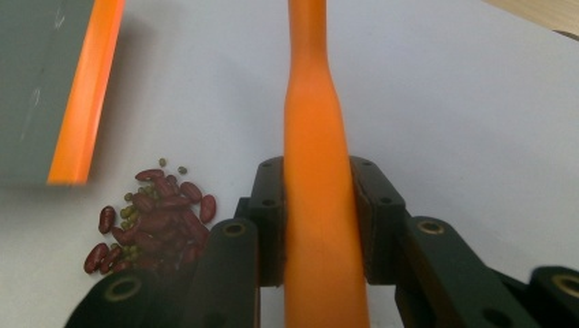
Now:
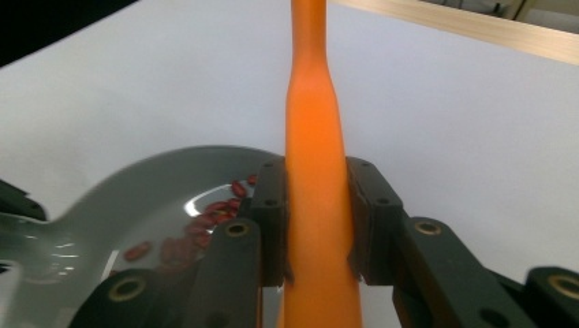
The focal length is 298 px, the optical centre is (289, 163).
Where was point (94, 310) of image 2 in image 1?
on the gripper
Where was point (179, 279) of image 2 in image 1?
on the gripper
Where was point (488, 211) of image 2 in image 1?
hidden
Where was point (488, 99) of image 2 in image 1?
[419, 49]
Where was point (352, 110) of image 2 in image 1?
[264, 41]
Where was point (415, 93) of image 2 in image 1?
[341, 33]
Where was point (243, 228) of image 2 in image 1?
on the gripper
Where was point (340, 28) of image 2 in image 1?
out of view
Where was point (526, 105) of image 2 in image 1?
[459, 63]
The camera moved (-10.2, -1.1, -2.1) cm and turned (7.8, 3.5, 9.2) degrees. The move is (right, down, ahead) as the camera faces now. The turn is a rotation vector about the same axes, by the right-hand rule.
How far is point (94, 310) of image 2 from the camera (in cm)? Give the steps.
Same point in image 1: it moves with the camera, so can't triangulate
Depth: about 5.1 cm
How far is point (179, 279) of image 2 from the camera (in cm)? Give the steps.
Same point in image 1: it moves with the camera, so can't triangulate
Depth: about 6.3 cm
